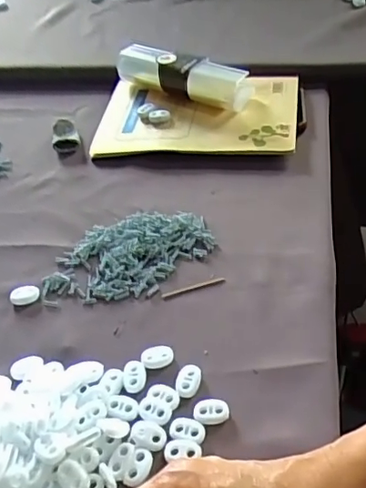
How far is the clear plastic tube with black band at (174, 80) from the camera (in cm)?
57.9
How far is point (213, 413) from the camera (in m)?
0.34
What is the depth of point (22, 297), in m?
0.41
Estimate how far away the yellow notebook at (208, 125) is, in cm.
56.1
